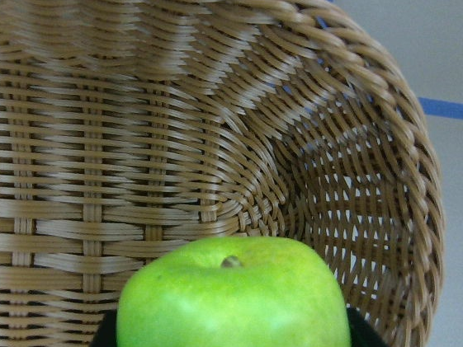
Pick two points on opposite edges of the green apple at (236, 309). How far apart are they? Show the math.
Physical size ≈ 7.7 cm
Endpoints: (118, 309), (345, 309)
Size in pixels = 345 - 118 = 227 px
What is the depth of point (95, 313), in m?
0.20
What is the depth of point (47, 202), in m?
0.18
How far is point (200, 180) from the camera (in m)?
0.20
